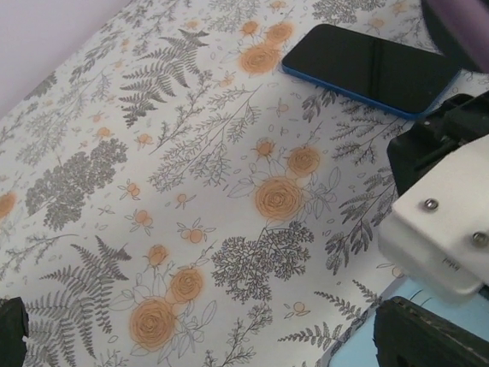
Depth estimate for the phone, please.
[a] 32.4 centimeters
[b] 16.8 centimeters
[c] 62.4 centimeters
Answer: [a] 32.4 centimeters
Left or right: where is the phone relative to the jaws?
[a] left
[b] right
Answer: [b] right
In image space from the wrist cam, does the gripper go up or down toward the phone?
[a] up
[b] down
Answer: [a] up
